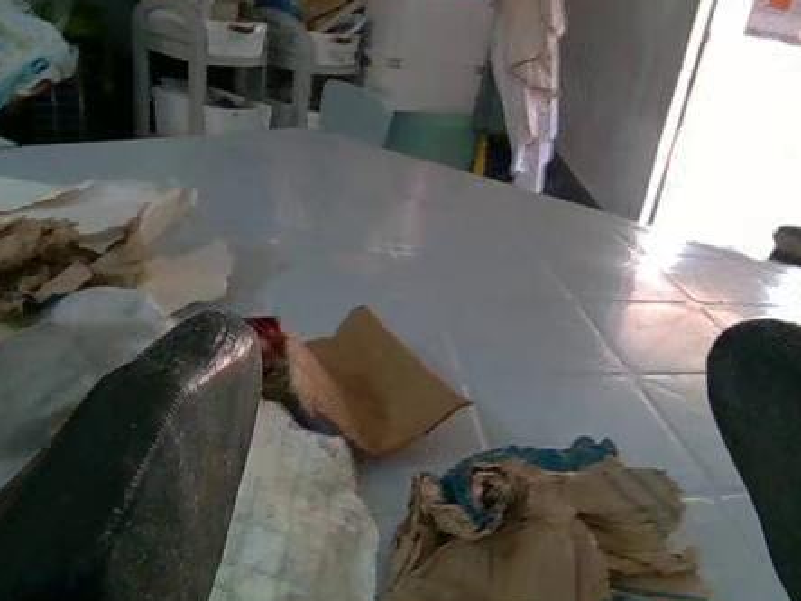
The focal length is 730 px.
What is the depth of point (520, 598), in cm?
20.5
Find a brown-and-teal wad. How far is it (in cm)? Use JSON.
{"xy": [543, 583], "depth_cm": 20.6}
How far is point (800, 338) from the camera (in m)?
0.090
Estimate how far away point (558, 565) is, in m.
0.208
